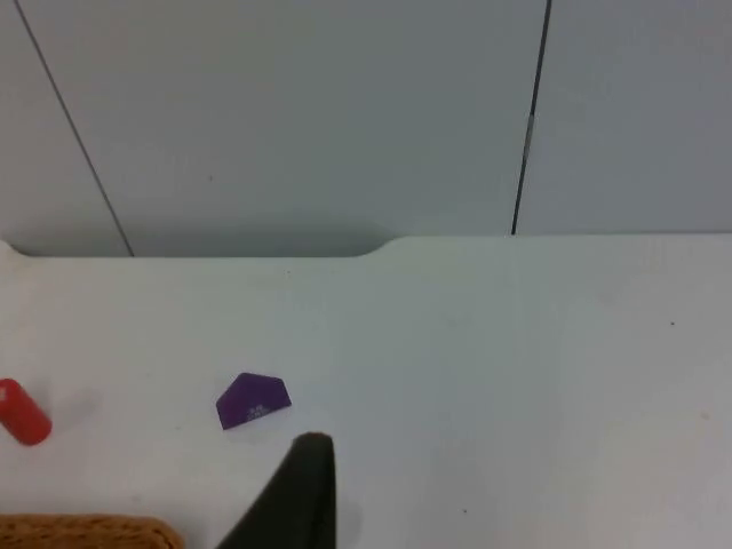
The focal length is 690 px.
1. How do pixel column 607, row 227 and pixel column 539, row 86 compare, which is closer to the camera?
Pixel column 539, row 86
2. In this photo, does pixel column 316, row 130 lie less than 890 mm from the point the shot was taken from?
Yes
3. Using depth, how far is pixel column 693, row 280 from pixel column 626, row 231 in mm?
Roughly 81 mm
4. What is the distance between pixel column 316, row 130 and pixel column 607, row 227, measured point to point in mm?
Roughly 309 mm
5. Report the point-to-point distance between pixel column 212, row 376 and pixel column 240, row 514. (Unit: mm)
Roughly 135 mm
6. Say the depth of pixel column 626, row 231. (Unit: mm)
Roughly 708 mm
